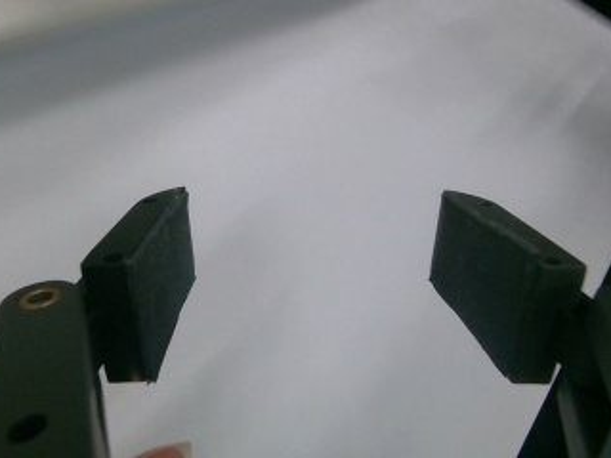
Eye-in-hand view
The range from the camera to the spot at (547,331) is 8.0 cm.
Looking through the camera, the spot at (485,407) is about 18.6 cm away.
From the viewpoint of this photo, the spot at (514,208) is 26.2 cm away.
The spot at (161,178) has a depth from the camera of 19.4 cm.
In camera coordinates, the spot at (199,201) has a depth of 19.4 cm.
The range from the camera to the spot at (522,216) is 26.0 cm.
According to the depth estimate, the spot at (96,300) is 7.1 cm from the camera.
